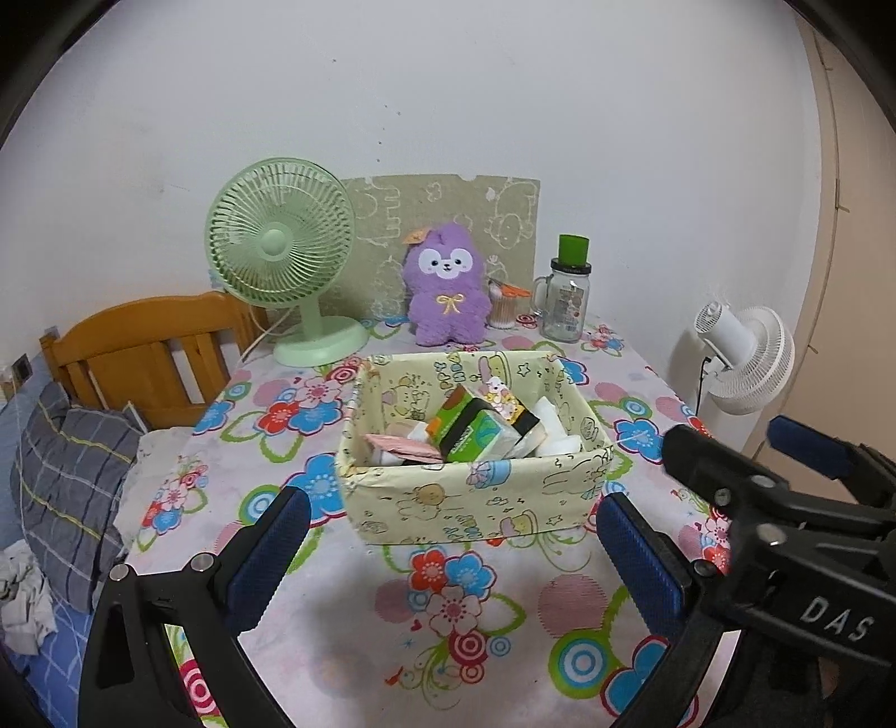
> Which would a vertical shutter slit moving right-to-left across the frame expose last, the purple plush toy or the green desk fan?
the green desk fan
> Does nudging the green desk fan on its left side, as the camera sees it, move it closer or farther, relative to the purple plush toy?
closer
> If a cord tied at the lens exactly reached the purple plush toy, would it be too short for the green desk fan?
no
